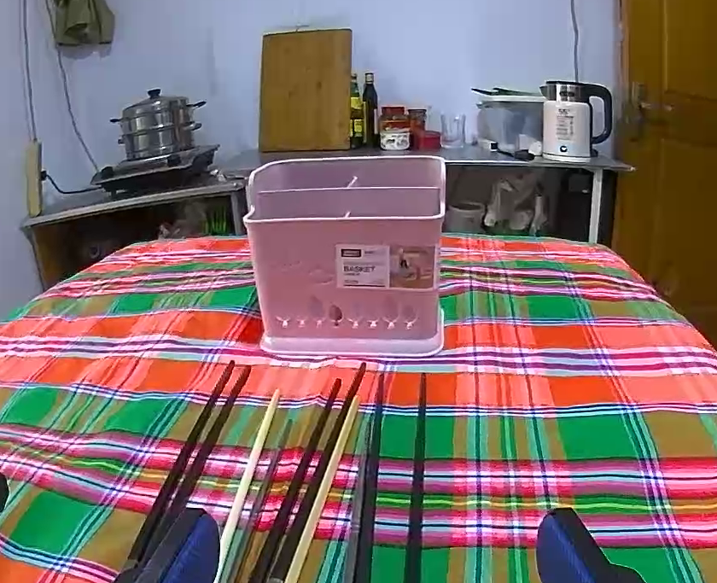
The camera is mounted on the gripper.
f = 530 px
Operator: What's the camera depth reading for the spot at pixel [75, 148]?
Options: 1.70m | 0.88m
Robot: 1.70m
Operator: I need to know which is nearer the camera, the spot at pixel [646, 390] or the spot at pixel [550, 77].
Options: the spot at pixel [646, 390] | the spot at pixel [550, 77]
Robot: the spot at pixel [646, 390]
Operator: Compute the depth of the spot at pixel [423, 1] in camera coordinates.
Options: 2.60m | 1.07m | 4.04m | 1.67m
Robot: 1.67m
